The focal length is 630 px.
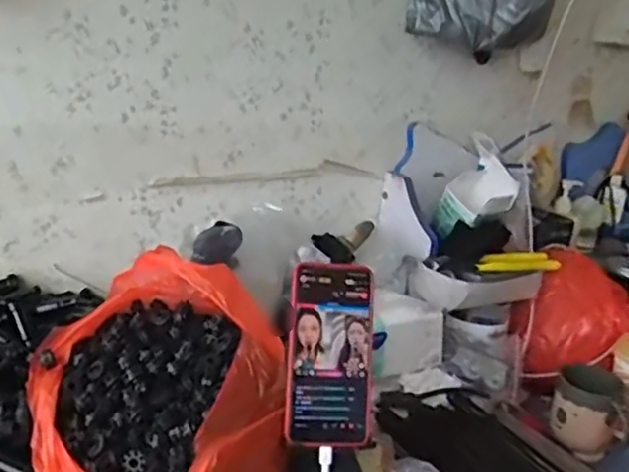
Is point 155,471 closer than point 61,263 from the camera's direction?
Yes

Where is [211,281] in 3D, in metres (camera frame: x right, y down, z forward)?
(-0.100, 0.044, 0.609)

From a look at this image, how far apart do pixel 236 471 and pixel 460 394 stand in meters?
0.42

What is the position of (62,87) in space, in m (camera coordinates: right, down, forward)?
(-0.293, -0.173, 0.731)

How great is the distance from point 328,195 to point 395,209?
113 mm

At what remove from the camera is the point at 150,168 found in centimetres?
82.3

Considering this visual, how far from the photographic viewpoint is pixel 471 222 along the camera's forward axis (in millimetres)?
992

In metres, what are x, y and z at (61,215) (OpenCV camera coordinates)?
(-0.314, -0.025, 0.777)

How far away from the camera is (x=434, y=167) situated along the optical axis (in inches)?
42.16

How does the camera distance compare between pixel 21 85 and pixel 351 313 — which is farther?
pixel 21 85

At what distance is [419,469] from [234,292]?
0.865 ft

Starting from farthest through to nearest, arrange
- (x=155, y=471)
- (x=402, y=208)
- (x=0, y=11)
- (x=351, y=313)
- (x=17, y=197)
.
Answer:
1. (x=402, y=208)
2. (x=17, y=197)
3. (x=0, y=11)
4. (x=351, y=313)
5. (x=155, y=471)

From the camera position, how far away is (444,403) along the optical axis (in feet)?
2.67

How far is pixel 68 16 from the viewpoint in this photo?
2.343ft

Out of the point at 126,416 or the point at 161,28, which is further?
the point at 161,28

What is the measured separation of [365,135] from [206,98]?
10.97 inches

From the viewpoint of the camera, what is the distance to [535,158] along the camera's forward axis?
46.24 inches

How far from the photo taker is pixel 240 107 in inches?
33.72

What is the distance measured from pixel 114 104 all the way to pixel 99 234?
0.547 feet

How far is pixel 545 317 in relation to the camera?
0.97 metres

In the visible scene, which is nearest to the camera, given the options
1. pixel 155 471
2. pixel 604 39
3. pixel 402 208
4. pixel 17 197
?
pixel 155 471

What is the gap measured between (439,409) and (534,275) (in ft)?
0.97

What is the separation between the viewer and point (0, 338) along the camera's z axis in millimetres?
695
